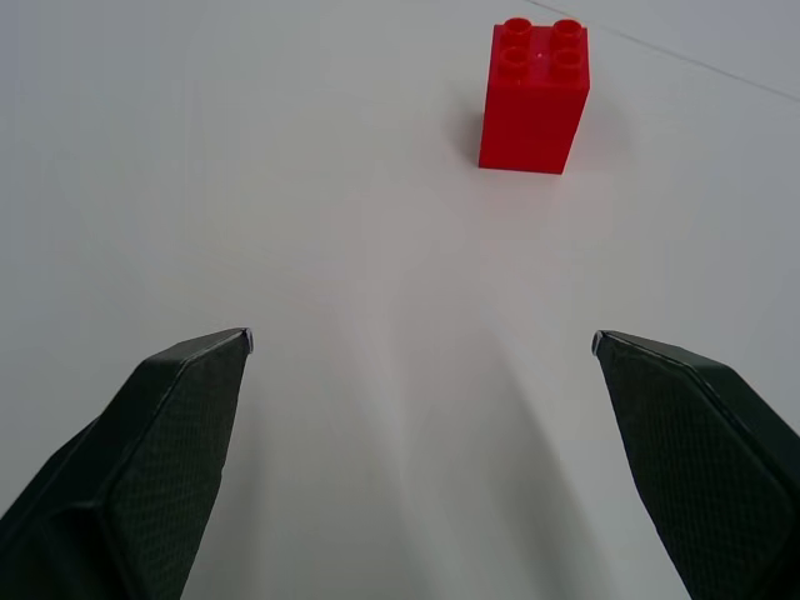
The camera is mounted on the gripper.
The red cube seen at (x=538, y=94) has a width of 1.2 in.
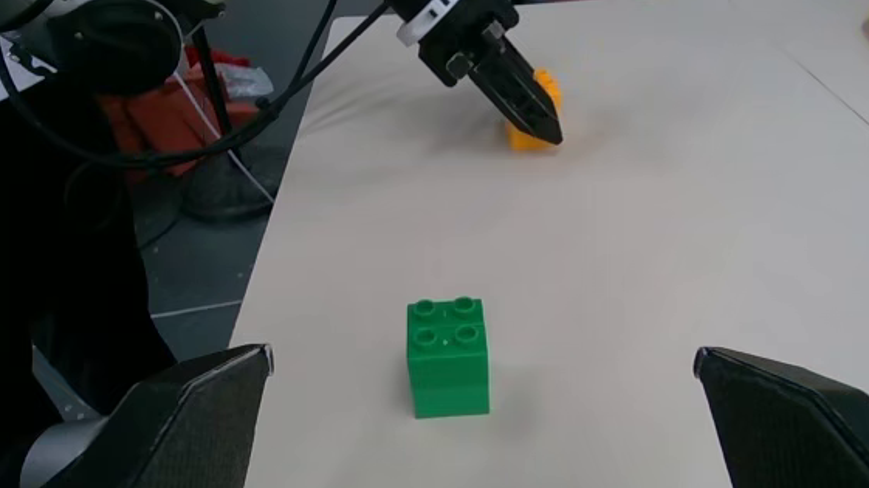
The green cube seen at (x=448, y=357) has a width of 1.1 in.
